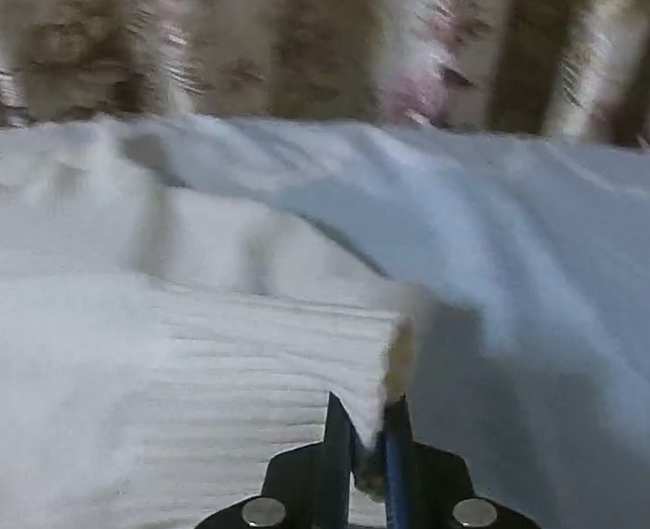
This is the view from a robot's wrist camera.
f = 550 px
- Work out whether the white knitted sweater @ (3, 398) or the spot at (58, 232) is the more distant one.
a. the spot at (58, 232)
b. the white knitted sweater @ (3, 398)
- a.
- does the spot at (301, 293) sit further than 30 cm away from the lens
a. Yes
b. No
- b.
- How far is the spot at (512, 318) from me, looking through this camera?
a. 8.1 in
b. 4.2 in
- a.
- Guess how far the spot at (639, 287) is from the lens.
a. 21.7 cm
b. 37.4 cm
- a.
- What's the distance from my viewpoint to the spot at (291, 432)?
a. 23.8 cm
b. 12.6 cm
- b.
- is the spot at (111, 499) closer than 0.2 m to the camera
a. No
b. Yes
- b.
